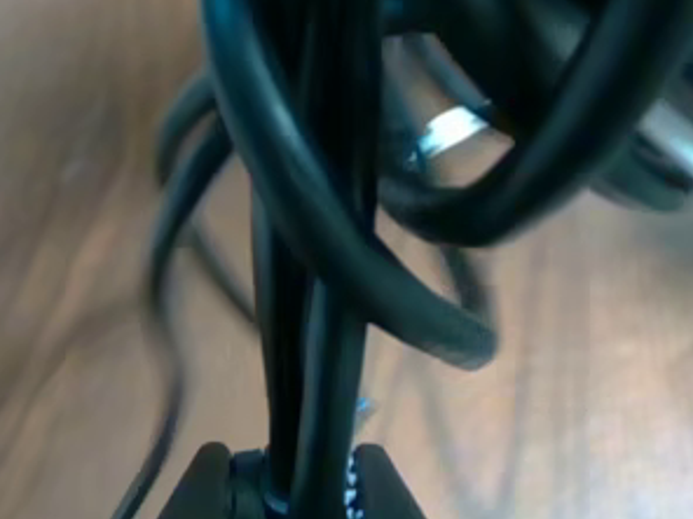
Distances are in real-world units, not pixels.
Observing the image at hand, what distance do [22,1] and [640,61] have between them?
59.2 cm

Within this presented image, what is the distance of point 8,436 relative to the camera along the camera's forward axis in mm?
389

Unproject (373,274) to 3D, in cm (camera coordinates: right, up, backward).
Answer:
(0.3, -0.2, -8.2)

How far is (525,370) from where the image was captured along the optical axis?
419 mm

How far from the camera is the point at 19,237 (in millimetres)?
450

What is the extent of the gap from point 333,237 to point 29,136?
0.468 m

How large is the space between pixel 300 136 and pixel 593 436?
365 millimetres

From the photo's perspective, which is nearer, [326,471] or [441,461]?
[326,471]

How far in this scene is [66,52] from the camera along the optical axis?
1.737 feet

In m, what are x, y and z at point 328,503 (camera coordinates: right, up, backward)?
(-0.002, -0.025, -0.078)

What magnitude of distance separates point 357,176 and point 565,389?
35.9 cm

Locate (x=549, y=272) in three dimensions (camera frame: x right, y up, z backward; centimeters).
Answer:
(11.6, -0.7, -45.0)

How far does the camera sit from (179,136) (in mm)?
493

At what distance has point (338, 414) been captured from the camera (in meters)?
0.083

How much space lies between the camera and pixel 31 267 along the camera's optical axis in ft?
1.443

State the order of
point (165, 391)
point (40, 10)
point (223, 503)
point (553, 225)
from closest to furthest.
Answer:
point (223, 503), point (165, 391), point (553, 225), point (40, 10)

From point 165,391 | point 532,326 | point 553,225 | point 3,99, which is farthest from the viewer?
point 3,99

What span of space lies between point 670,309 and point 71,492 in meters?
0.337

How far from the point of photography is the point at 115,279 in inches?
17.26

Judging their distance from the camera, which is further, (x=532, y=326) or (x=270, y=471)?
(x=532, y=326)

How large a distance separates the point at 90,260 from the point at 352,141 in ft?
1.291

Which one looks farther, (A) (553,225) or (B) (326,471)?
(A) (553,225)

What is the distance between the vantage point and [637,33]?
0.210ft
